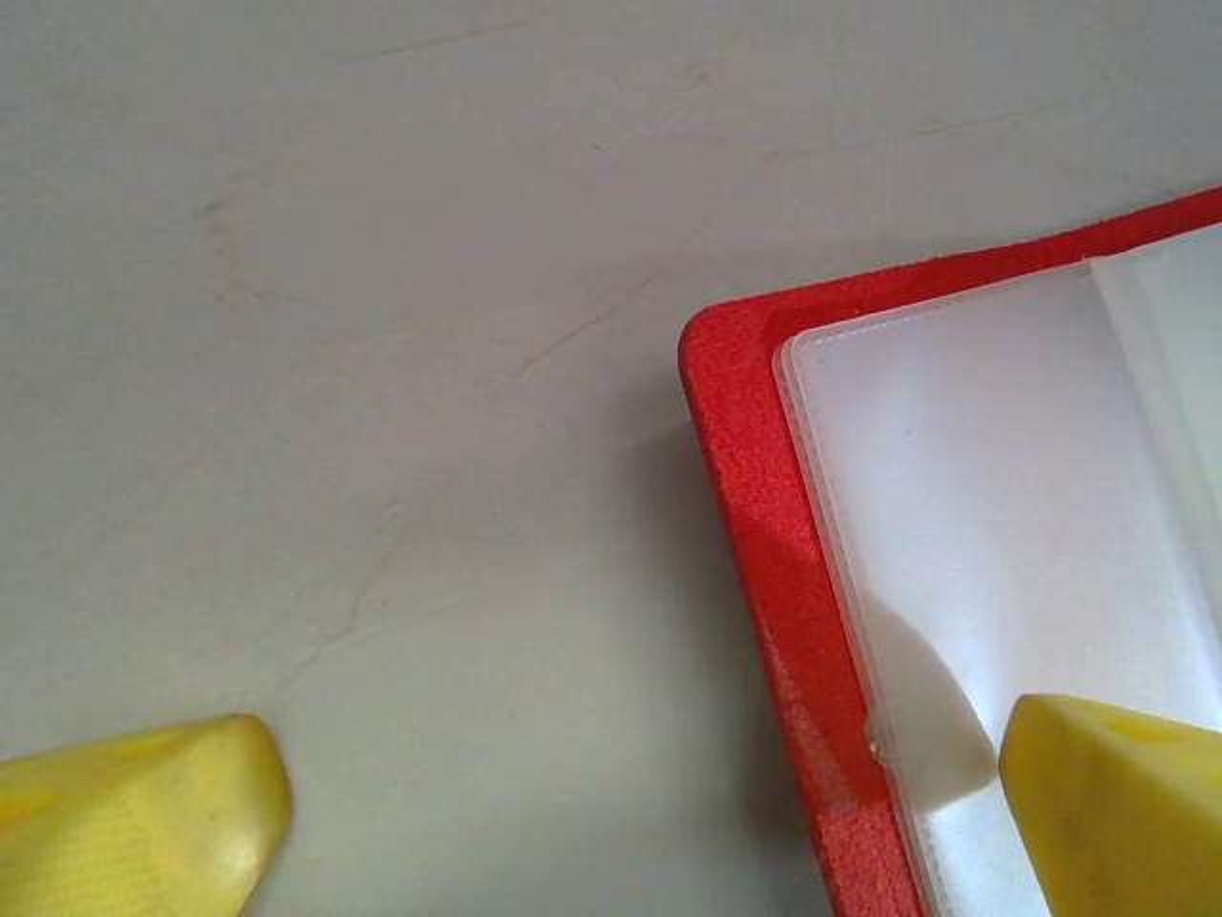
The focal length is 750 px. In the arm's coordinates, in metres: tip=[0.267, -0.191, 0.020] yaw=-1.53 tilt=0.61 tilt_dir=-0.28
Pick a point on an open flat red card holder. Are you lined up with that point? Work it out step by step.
Open flat red card holder: pixel (764, 575)
Spot straight below the gripper: (613, 725)
Gap right in the image ≈ 0.016 m
Gap up in the image ≈ 0.020 m
Image right, in the arm's axes = (cos(yaw), sin(yaw)) = (cos(-1.53), sin(-1.53)) = (0.041, -0.999)
Image up, in the arm's axes = (-sin(yaw), cos(yaw)) = (0.999, 0.041)
Move = gap right · image right + gap up · image up = 0.016 · (0.041, -0.999) + 0.020 · (0.999, 0.041) = (0.021, -0.015) m
Target = tip + move = (0.267, -0.191) + (0.021, -0.015) = (0.288, -0.206) m
Distance to move = √(0.021² + (-0.015)²) = 0.026 m
Lined up (within 0.02 m)? 0.026 ≥ 0.02, so no
